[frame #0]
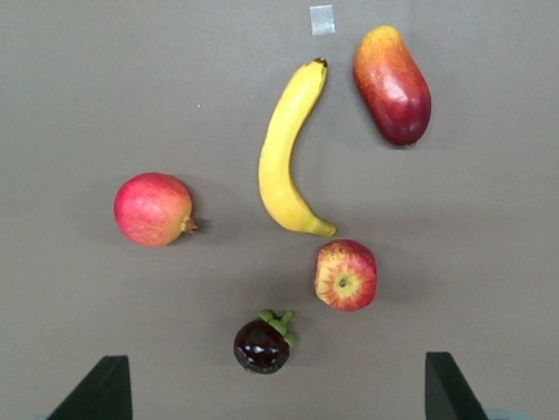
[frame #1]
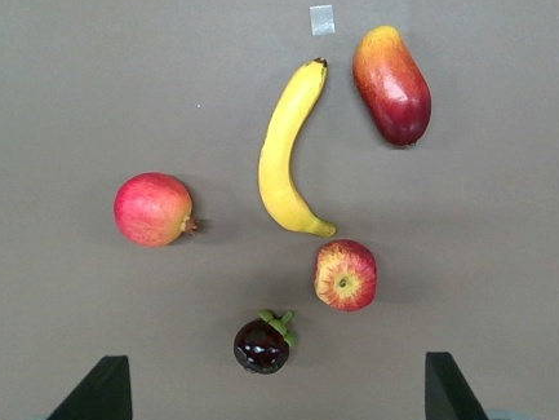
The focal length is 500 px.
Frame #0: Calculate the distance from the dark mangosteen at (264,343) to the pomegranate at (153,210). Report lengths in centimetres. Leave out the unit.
18.3
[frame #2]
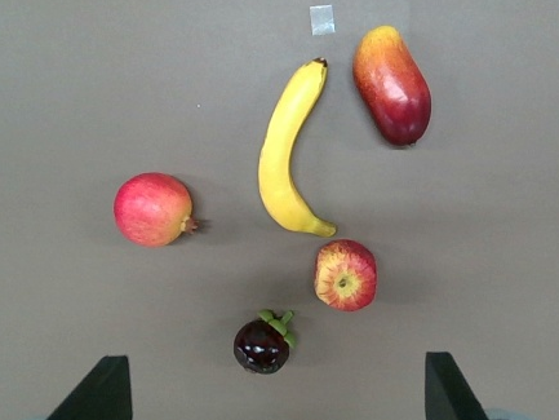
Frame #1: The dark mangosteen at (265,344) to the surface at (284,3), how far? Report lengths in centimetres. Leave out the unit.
36.3
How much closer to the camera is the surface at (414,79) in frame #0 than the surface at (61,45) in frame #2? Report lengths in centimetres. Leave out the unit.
7.7
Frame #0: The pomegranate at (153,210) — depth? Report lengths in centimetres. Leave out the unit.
50.5
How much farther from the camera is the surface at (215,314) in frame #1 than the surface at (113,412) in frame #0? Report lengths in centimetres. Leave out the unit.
45.3
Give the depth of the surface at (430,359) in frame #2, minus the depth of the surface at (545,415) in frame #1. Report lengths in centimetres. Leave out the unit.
-43.8
